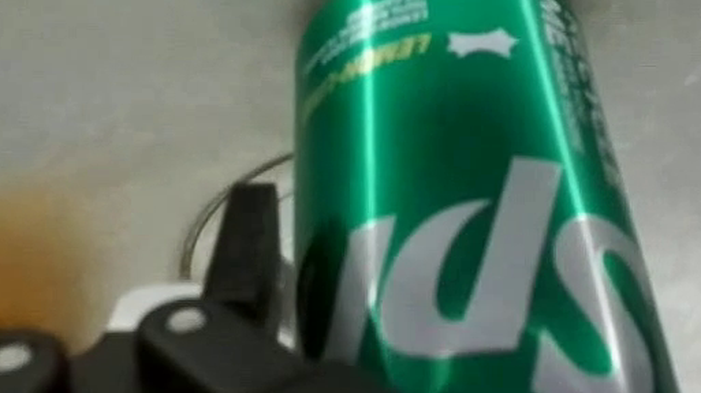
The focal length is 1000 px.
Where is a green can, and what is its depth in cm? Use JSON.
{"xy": [474, 294], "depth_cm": 13.1}
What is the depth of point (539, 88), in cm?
15.9
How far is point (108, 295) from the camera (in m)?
0.256
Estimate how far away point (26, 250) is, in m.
0.240
